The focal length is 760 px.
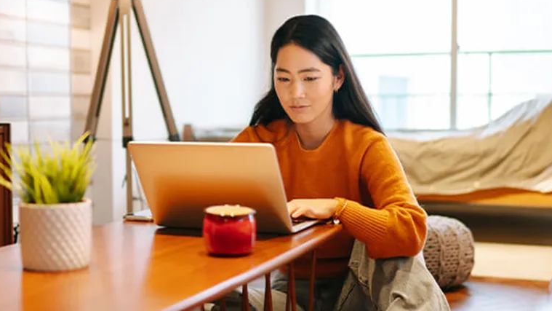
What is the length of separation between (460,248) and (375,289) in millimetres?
1582

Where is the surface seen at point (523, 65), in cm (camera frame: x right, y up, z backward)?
(192, 70, -590)

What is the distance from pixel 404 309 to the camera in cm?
139

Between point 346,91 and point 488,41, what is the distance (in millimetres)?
4549

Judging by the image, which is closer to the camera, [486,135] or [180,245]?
[180,245]

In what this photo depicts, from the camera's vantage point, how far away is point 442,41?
6100 millimetres

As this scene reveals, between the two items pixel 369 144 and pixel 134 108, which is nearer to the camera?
pixel 369 144

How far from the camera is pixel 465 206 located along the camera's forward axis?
12.8 feet

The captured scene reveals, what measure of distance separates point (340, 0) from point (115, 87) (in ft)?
9.44

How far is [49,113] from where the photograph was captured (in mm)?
3732

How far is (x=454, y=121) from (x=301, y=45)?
4626 mm

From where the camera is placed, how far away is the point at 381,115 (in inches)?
258

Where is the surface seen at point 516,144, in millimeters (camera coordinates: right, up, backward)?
(1233, 56, -3899)

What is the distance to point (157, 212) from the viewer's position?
1.46 meters

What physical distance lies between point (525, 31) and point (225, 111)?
2391 mm

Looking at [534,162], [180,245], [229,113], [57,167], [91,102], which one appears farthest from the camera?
[229,113]

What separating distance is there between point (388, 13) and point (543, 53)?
4.11 feet

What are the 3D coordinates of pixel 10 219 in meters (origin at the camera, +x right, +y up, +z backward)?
(-0.96, -0.23, -2.74)

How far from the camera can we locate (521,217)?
4.31 m

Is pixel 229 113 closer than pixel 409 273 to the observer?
No

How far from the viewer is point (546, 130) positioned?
387cm

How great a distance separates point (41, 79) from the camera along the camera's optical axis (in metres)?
3.65

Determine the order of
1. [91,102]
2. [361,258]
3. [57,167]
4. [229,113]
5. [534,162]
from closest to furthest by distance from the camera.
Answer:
[57,167], [361,258], [91,102], [534,162], [229,113]
